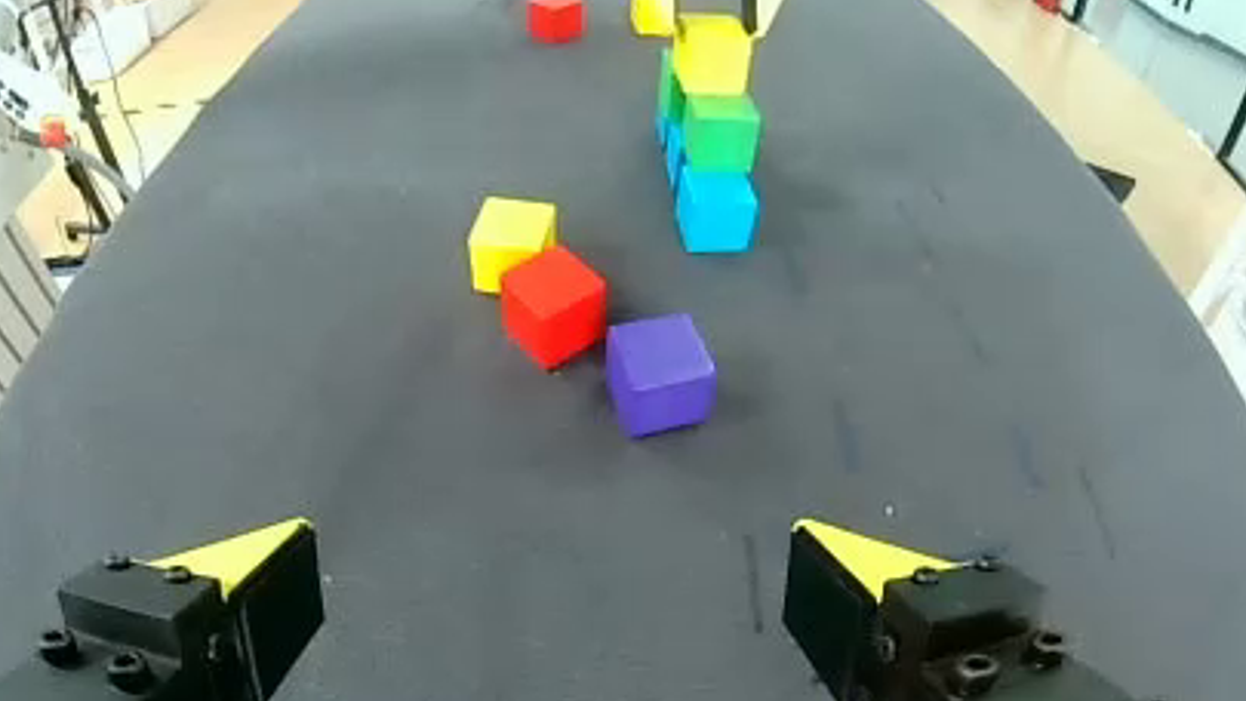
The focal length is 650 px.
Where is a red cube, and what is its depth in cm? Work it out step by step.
Pixel: (552, 293)
Edges: (528, 258), (581, 352)
Span in the image = sqrt((581 - 528)^2 + (352 - 258)^2) = 108 px
Actual span: about 4.1 cm
Depth = focal length * actual span / span in the image = 650 * 4.1 / 108 = 24.7 cm
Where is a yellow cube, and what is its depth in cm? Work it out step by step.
Pixel: (512, 232)
Edges: (469, 245), (549, 245)
Span in the image = 549 - 469 = 80 px
Actual span: about 3.3 cm
Depth = focal length * actual span / span in the image = 650 * 3.3 / 80 = 26.8 cm
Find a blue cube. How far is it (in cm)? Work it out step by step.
Pixel: (718, 204)
Edges: (678, 210), (758, 210)
Span in the image = 758 - 678 = 80 px
Actual span: about 3.7 cm
Depth = focal length * actual span / span in the image = 650 * 3.7 / 80 = 30.1 cm
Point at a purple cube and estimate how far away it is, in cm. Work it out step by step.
Pixel: (656, 358)
Edges: (649, 321), (672, 429)
Span in the image = sqrt((672 - 649)^2 + (429 - 321)^2) = 110 px
Actual span: about 3.9 cm
Depth = focal length * actual span / span in the image = 650 * 3.9 / 110 = 23.0 cm
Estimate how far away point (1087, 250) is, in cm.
31.4
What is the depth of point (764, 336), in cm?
26.6
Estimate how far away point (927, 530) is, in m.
0.201
